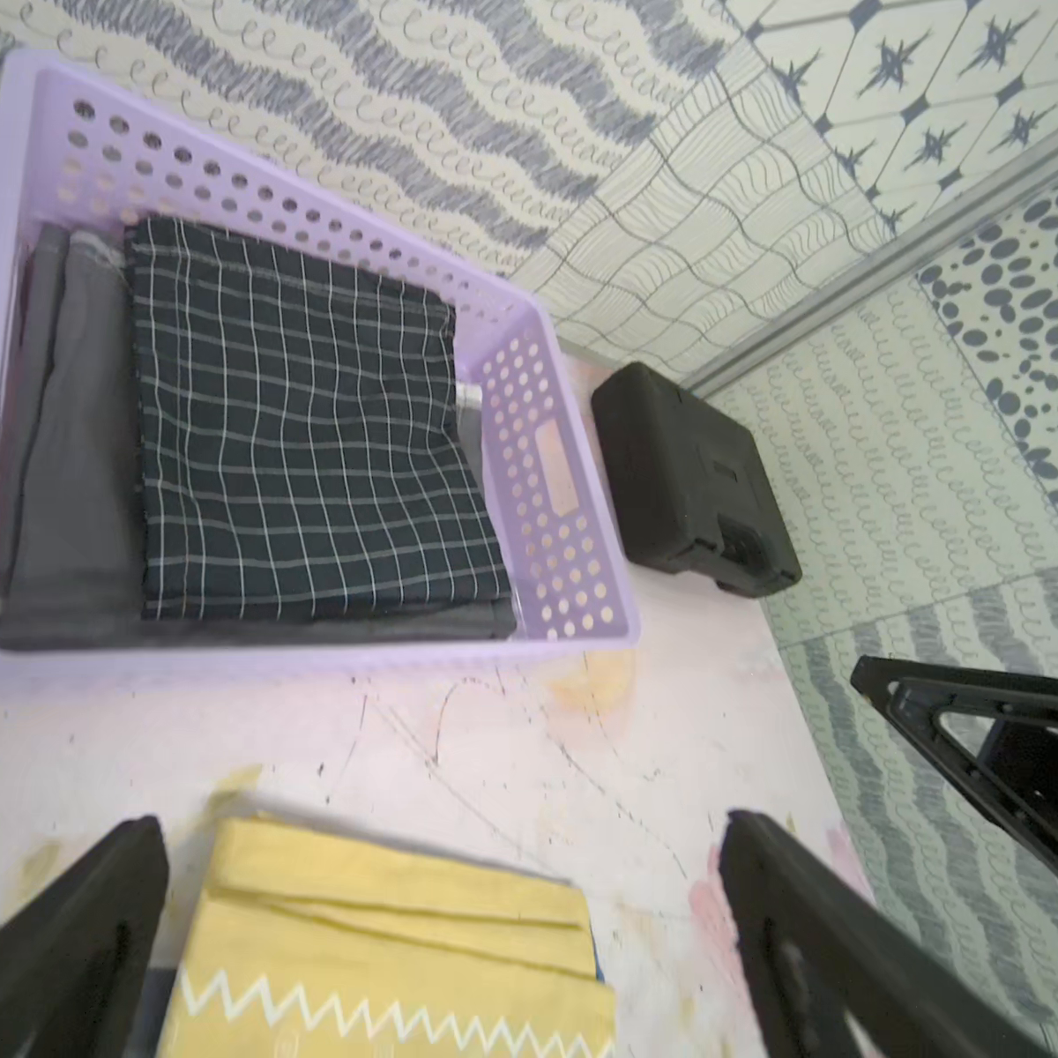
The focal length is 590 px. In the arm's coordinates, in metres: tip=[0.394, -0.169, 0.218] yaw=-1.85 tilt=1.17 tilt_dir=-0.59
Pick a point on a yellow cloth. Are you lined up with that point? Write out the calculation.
Yellow cloth: pixel (357, 949)
Where the gripper would land if lowered vertically: (143, 913)
Gap right in the image ≈ 0.084 m
Gap up in the image ≈ -0.011 m
Image right, in the arm's axes = (cos(yaw), sin(yaw)) = (cos(-1.85), sin(-1.85)) = (-0.276, -0.961)
Image up, in the arm's axes = (-sin(yaw), cos(yaw)) = (0.961, -0.276)
Move = gap right × image right + gap up × image up = 0.084 × (-0.276, -0.961) + (-0.011) × (0.961, -0.276) = (-0.034, -0.078) m
New position = tip + move = (0.394, -0.169) + (-0.034, -0.078) = (0.360, -0.247) m
Length of the move = √((-0.034)² + (-0.078)²) = 0.085 m
Lined up (within 0.02 m)? 0.085 ≥ 0.02, so no
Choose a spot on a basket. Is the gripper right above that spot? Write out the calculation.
Basket: pixel (98, 160)
Where the gripper would land if lowered vertically: (143, 913)
Gap right in the image ≈ -0.114 m
Gap up in the image ≈ 0.287 m
Image right, in the arm's axes = (cos(yaw), sin(yaw)) = (cos(-1.85), sin(-1.85)) = (-0.276, -0.961)
Image up, in the arm's axes = (-sin(yaw), cos(yaw)) = (0.961, -0.276)
Move = gap right × image right + gap up × image up = -0.114 × (-0.276, -0.961) + 0.287 × (0.961, -0.276) = (0.307, 0.030) m
New position = tip + move = (0.394, -0.169) + (0.307, 0.030) = (0.701, -0.139) m
Length of the move = √(0.307² + 0.030²) = 0.308 m
Lined up (within 0.02 m)? 0.308 ≥ 0.02, so no
